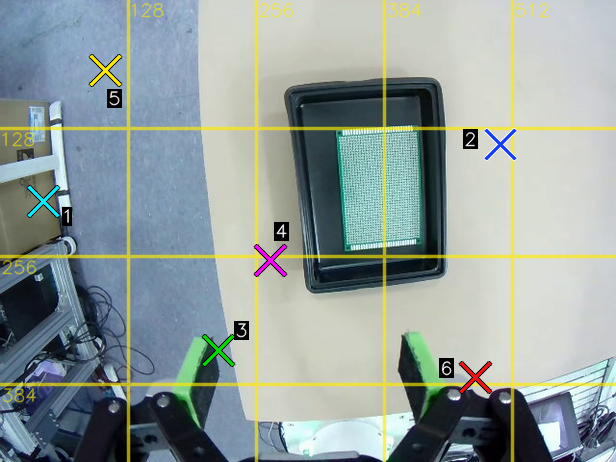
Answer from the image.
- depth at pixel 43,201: 1.100 m.
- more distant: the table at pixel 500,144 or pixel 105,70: Pixel 105,70.
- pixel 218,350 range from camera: 1.410 m.
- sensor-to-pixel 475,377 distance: 0.404 m.
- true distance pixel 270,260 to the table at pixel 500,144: 0.270 m.
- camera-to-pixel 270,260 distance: 0.352 m.
